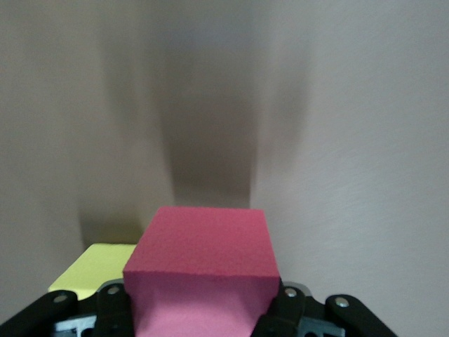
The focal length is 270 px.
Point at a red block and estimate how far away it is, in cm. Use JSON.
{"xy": [201, 274], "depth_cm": 10.2}
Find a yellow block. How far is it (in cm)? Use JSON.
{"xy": [100, 265], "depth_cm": 22.1}
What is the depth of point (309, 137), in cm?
19.2
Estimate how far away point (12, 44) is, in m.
0.216
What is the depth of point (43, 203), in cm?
26.0
